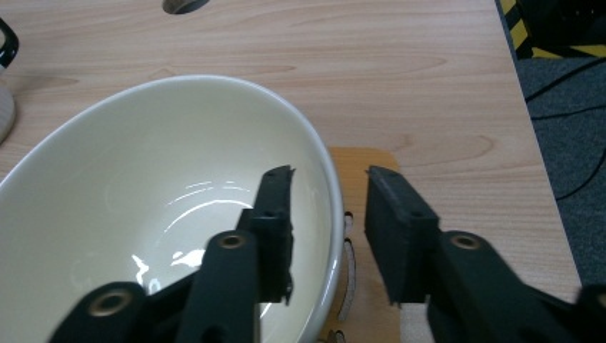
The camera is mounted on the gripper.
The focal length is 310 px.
- est. distance the spot at x=37, y=29 to the spot at x=20, y=77 (centimeters): 7.0
- estimated 3D distance, the spot at x=336, y=77 to the spot at x=482, y=206 (centimeters): 11.5
- the spot at x=37, y=29 depth value (centimeters): 29.5
- camera-nearest of the spot at x=20, y=77 and the spot at x=482, y=206: spot at x=482, y=206
